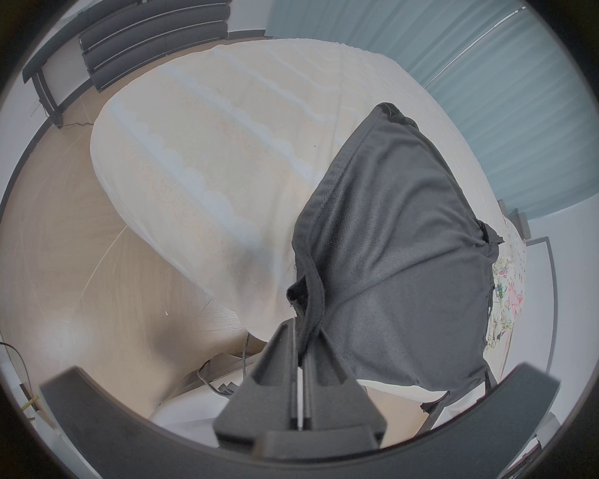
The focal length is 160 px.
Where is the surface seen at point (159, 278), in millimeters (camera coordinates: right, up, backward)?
(-429, -120, -398)

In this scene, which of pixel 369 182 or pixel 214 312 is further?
pixel 214 312

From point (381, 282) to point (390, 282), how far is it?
14mm

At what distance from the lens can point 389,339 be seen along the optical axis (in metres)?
0.13

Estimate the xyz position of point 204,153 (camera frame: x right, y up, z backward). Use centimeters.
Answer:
(-7.4, 6.7, -10.7)

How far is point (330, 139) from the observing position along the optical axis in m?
0.16

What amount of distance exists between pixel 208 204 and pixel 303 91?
193mm

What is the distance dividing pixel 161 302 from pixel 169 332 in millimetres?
97

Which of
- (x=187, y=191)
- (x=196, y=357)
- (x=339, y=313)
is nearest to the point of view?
(x=187, y=191)

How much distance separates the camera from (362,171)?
15.5 cm

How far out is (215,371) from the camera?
0.940 feet

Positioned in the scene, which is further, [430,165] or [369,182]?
[430,165]

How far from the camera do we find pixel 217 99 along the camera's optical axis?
12.0 cm

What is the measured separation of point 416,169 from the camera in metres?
0.20

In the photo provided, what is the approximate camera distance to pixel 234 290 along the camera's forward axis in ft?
0.36

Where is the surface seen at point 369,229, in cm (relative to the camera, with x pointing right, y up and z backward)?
(6.4, 0.9, -14.0)

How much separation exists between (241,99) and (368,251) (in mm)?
195

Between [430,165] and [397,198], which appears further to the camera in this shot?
[430,165]

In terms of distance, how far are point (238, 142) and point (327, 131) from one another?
0.327 feet

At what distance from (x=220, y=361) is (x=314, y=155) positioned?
498mm

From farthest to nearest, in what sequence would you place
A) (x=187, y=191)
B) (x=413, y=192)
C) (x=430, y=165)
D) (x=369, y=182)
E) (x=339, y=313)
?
(x=430, y=165), (x=413, y=192), (x=369, y=182), (x=339, y=313), (x=187, y=191)

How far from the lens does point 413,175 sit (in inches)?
7.52

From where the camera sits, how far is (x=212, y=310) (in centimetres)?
43.6
